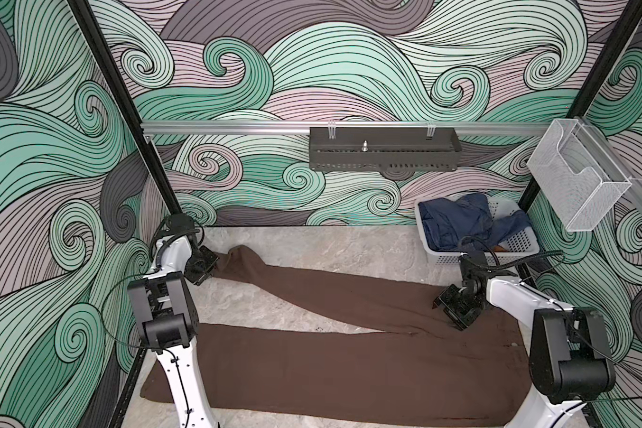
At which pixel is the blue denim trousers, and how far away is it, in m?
(464, 222), 1.148 m
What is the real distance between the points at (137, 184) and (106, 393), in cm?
57.0
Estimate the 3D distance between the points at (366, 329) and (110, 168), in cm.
80.0
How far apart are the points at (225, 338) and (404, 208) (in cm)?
73.5
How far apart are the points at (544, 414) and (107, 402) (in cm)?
96.0
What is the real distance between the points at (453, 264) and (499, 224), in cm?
23.6
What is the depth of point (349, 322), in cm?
99.4
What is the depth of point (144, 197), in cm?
104.6
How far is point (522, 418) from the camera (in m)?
0.606
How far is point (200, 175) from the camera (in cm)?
113.2
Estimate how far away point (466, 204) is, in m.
1.183
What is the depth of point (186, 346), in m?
0.629
